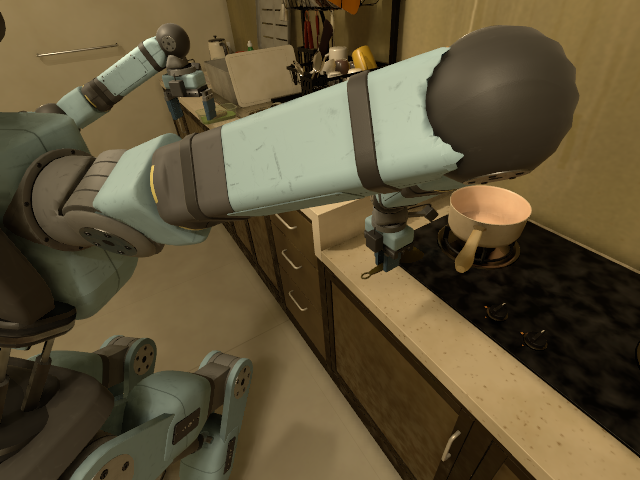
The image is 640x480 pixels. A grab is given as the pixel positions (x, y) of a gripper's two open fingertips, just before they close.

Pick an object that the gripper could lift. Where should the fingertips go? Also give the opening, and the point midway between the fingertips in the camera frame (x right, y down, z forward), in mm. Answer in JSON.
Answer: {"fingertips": [[531, 354], [533, 326]], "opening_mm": 76, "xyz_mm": [446, 210, 708]}

